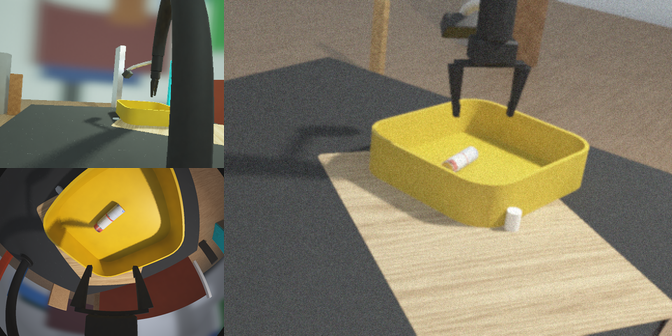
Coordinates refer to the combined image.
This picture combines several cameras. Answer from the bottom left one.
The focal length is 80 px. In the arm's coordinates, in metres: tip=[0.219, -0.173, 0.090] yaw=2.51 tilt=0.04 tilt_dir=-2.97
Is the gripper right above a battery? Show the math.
Battery: at (109, 218)
Where the gripper would land: (112, 233)
Error right in the picture ≈ -0.007 m
Error up in the picture ≈ 0.048 m
Picture right, in the arm's axes = (cos(yaw), sin(yaw)) = (cos(2.51), sin(2.51)) = (-0.807, 0.590)
Picture up, in the arm's axes = (-sin(yaw), cos(yaw)) = (-0.590, -0.807)
Move = error right * picture right + error up * picture up = -0.007 * (-0.807, 0.590) + 0.048 * (-0.590, -0.807) = (-0.023, -0.043) m
Goal = tip + move = (0.219, -0.173) + (-0.023, -0.043) = (0.196, -0.216) m
Length of the move = sqrt((-0.023)^2 + (-0.043)^2) = 0.049 m
Lined up (within 0.02 m)? 0.049 >= 0.02, so no
